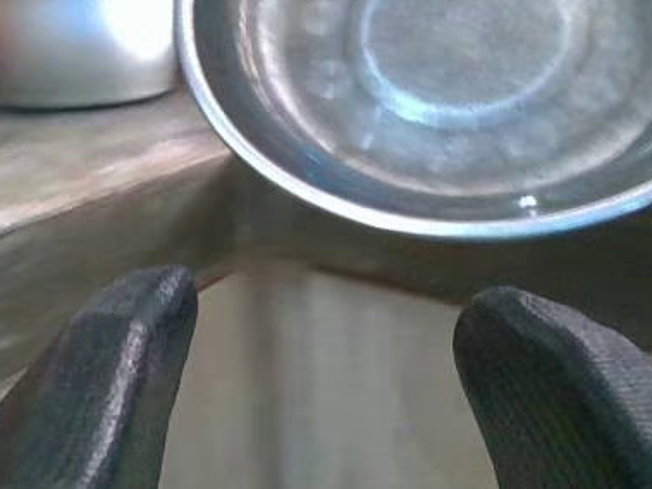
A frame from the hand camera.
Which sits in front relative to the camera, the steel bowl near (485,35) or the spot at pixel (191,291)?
The spot at pixel (191,291).

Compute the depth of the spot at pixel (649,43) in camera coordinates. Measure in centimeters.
~20.3 centimeters.

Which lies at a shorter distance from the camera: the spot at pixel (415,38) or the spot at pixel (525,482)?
The spot at pixel (525,482).

